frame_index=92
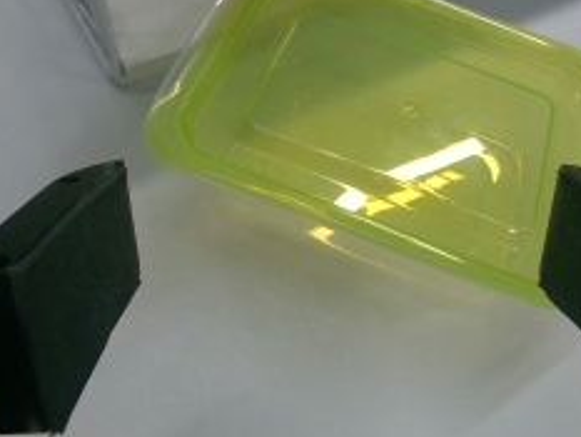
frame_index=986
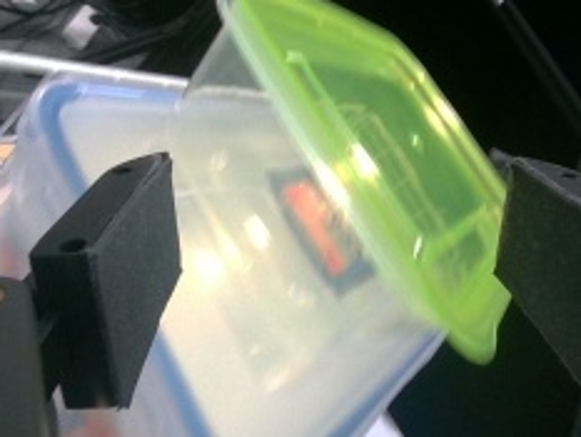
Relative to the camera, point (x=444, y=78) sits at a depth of 118.9 cm.
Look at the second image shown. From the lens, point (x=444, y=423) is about 102.4 cm away.
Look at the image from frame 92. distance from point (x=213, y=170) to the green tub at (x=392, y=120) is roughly 6.6 cm
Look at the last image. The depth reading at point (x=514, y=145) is 114.3 cm.
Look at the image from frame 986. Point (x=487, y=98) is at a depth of 115.4 cm.
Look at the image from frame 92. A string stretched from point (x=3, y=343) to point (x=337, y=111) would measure 13.7 cm.
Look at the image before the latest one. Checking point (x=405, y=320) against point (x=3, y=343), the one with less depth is point (x=3, y=343).
